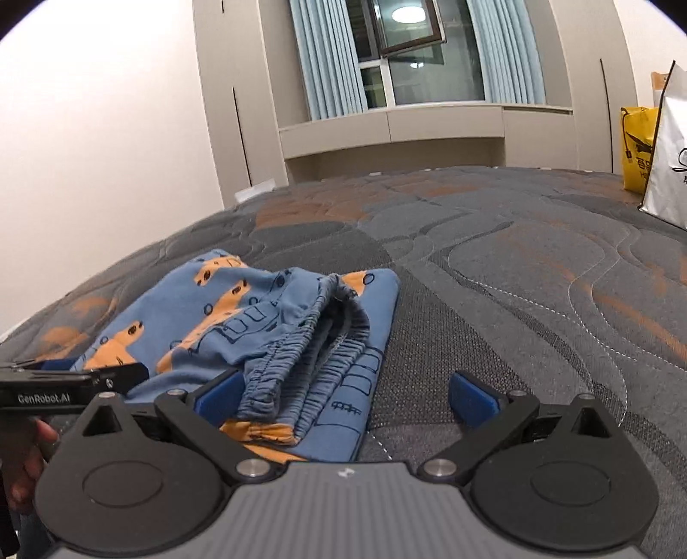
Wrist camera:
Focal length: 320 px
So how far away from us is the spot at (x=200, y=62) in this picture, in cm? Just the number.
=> 161.5
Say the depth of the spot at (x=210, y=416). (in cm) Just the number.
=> 9.9
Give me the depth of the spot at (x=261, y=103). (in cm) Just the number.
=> 170.5
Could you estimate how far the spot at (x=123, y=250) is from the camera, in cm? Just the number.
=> 135.8
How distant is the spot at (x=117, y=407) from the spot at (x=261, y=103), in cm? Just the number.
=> 213.3
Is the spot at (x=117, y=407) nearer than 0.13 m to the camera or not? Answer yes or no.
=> yes
